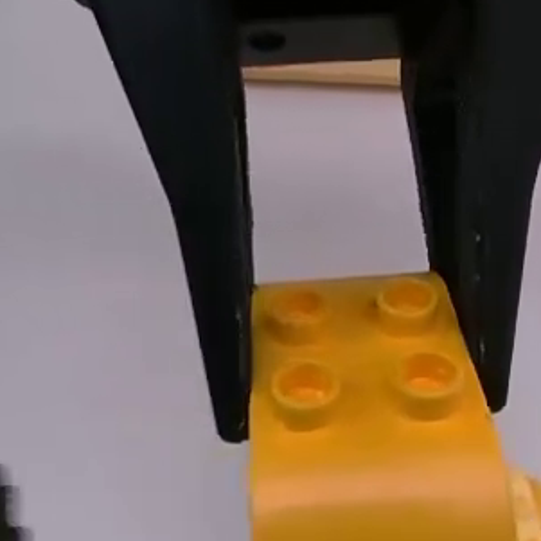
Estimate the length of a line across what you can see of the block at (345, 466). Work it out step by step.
Real size: about 3.2 cm
Edges: (250, 474), (502, 454)
Apparent size = sqrt((502 - 250)^2 + (474 - 454)^2) = 253 px
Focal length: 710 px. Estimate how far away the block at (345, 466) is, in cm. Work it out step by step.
Distance from the camera = focal length * real size / apparent size = 710 * 3.2 / 253 = 9.0 cm
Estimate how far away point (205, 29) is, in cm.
8.7
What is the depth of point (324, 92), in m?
0.48
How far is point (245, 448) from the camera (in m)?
0.32
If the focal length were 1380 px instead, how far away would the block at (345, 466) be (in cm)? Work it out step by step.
Distance from the camera = focal length * real size / apparent size = 1380 * 3.2 / 253 = 17.5 cm
